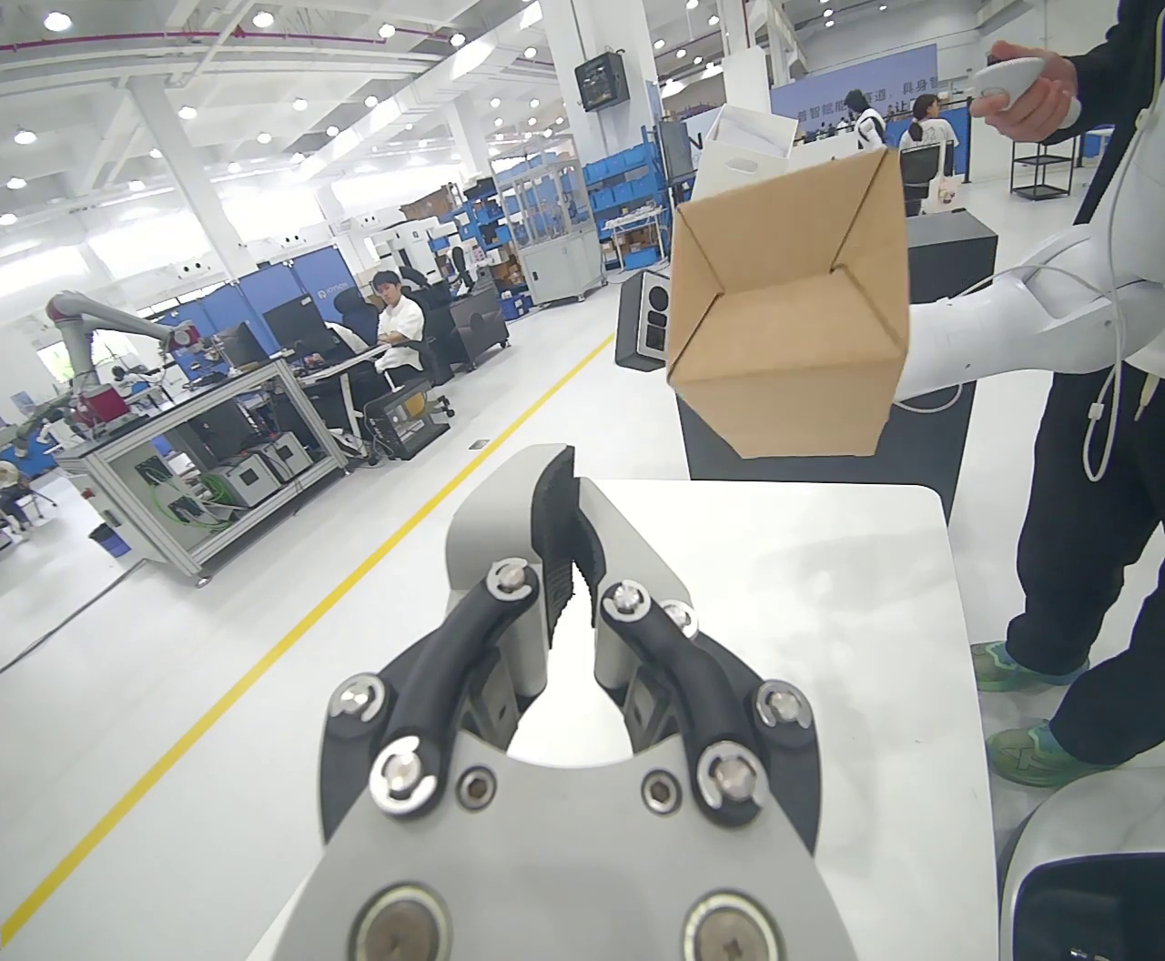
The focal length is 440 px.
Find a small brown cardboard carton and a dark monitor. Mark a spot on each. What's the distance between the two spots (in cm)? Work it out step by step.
Small brown cardboard carton: pixel (790, 285), depth ~ 16.6 cm
Dark monitor: pixel (240, 348), depth ~ 295.1 cm
Offset across the image ~ 254.8 cm
Depth offset = 295.1 - 16.6 = 278.5 cm
Straight-line distance = sqrt(offset across the image**2 + depth offset**2) = sqrt(254.8**2 + 278.5**2) = 377.5 cm
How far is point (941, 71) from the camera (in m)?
4.361
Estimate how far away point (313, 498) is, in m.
3.074
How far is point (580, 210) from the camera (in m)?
5.724
